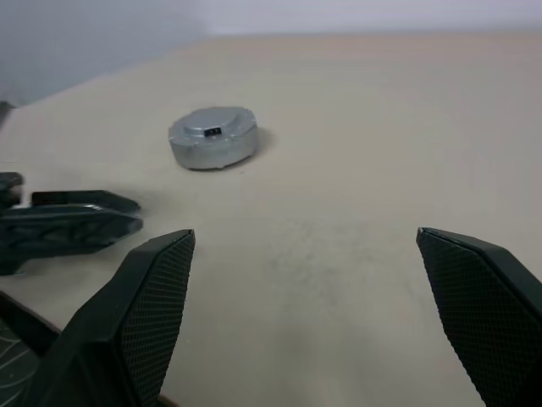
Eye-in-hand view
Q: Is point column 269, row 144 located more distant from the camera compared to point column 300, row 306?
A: Yes
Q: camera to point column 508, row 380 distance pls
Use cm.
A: 6.5 centimeters
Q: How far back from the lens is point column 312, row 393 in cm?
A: 13.9 centimeters
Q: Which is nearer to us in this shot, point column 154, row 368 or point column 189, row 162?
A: Point column 154, row 368
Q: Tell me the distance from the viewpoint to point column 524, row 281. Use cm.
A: 6.6 centimeters
